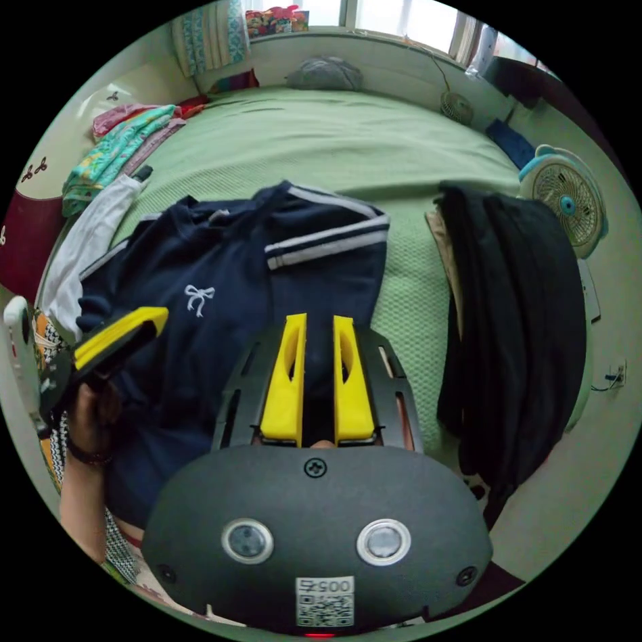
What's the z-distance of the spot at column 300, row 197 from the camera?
Approximately 21.3cm.
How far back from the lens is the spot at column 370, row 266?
Approximately 20.1cm.
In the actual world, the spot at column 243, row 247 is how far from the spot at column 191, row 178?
Approximately 25.1cm.
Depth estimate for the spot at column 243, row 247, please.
Approximately 21.3cm.
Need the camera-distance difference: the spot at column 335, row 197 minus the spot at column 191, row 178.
Approximately -4.6cm.
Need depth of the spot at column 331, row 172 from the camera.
Approximately 26.1cm.
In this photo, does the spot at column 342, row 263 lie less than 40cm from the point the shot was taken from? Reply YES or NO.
YES.
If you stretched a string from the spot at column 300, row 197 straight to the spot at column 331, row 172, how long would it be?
Approximately 11.0cm.
